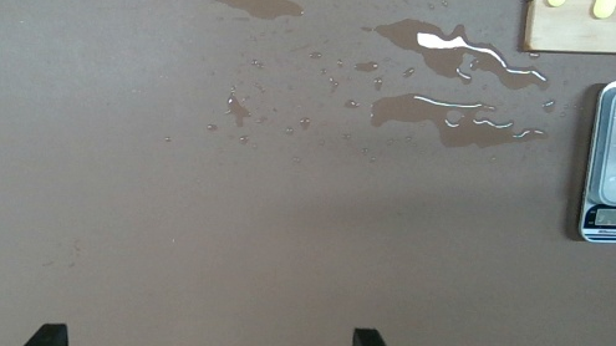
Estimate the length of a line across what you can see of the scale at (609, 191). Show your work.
True span ~ 19.9 cm
Edge pixels: (607, 85), (607, 242)
Span in the image = 242 - 85 = 157 px
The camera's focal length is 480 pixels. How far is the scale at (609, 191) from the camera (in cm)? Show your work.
Distance from the camera = focal length * true span / span in the image = 480 * 19.9 / 157 = 60.8 cm
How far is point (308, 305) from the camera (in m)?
0.649
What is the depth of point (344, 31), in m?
0.585
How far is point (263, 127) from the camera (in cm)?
60.6
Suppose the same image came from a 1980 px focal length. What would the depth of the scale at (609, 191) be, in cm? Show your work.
Distance from the camera = focal length * true span / span in the image = 1980 * 19.9 / 157 = 251.0 cm
